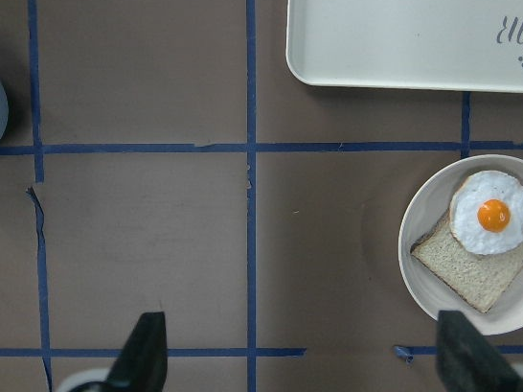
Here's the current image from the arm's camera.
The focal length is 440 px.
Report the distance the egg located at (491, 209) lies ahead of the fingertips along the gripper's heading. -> 31.5 centimetres more.
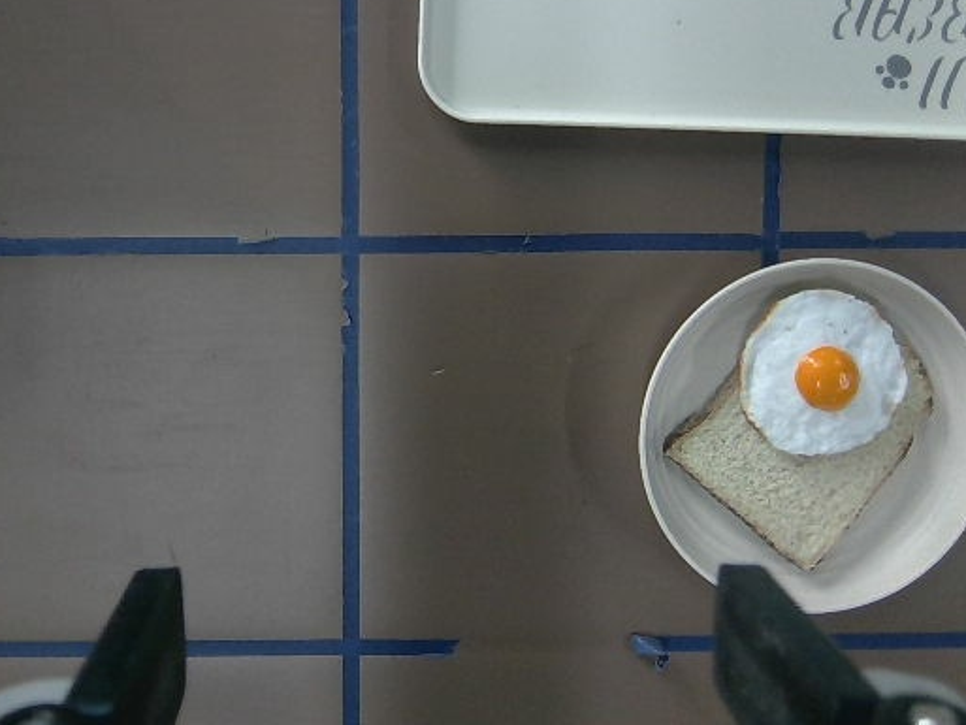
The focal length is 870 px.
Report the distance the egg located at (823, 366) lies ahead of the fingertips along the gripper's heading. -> 31.5 centimetres more.
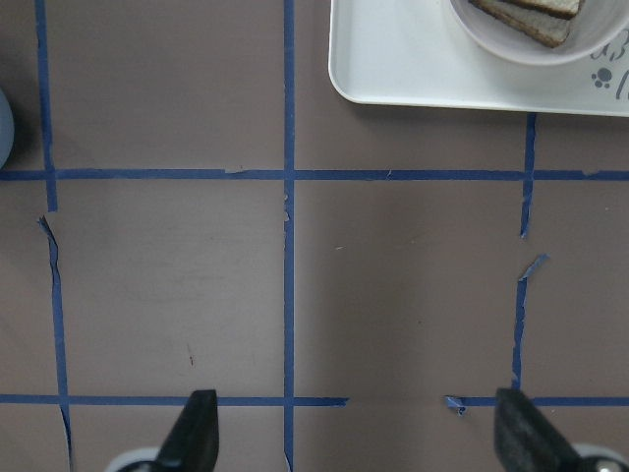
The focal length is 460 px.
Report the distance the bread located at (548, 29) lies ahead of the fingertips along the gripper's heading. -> 29.4 centimetres more.
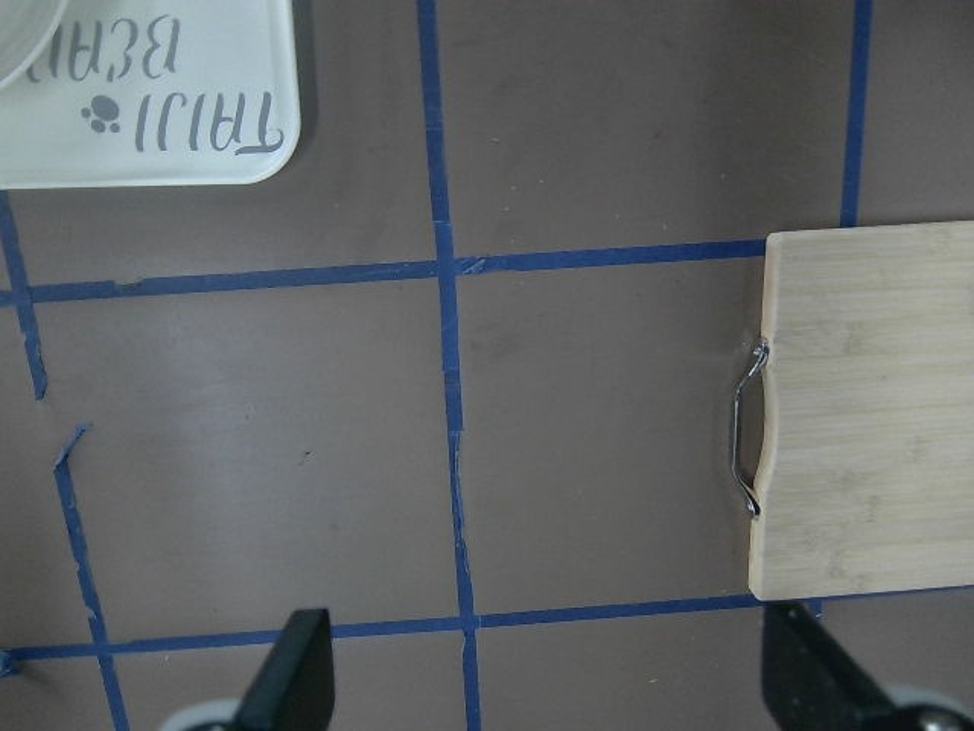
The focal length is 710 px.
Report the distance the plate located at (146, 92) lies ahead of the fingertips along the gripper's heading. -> 24.1 centimetres more.
